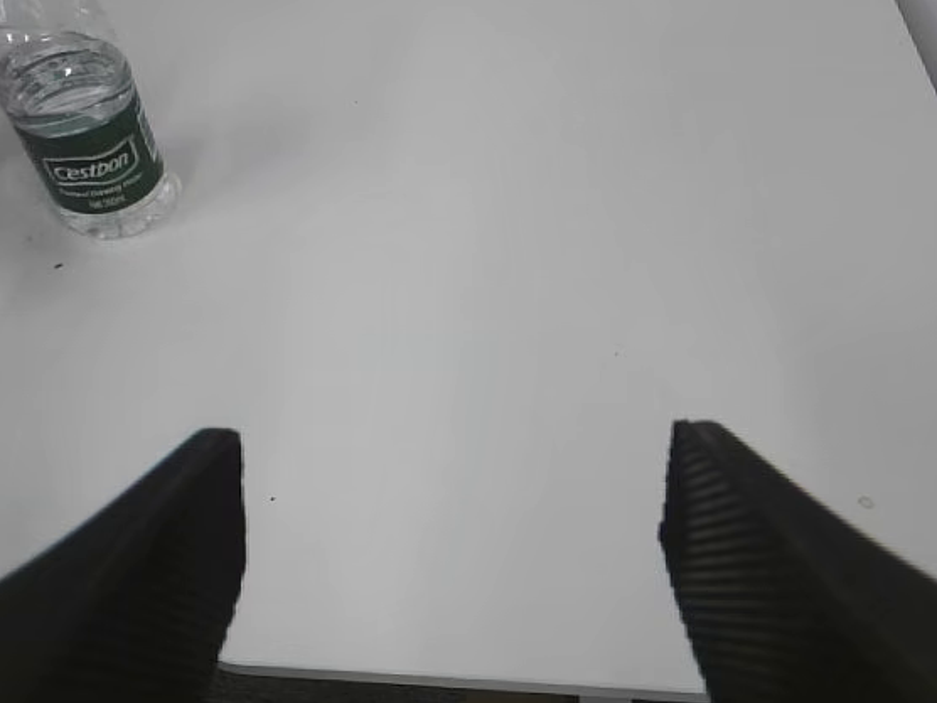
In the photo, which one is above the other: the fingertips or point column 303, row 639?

the fingertips

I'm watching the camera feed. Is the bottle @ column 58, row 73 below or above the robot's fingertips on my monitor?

above

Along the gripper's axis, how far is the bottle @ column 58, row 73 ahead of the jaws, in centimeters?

27.9 centimeters

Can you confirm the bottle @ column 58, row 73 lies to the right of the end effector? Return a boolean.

false

